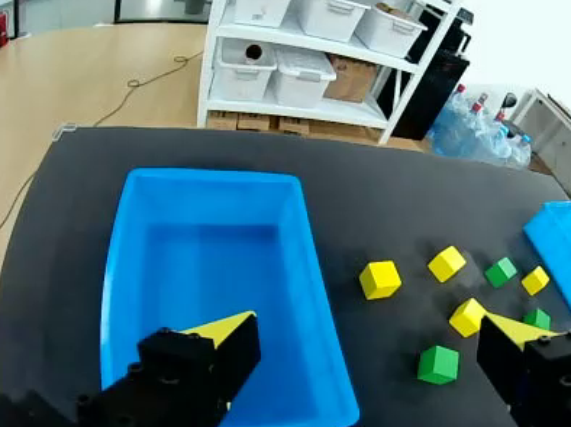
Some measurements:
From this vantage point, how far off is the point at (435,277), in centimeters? 34.2 cm
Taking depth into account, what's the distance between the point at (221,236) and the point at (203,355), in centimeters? 25.2 cm
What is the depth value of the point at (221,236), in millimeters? 320 mm
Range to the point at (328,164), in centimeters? 43.6 cm
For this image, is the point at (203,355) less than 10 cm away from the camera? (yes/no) yes
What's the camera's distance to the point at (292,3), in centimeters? 135.0 cm
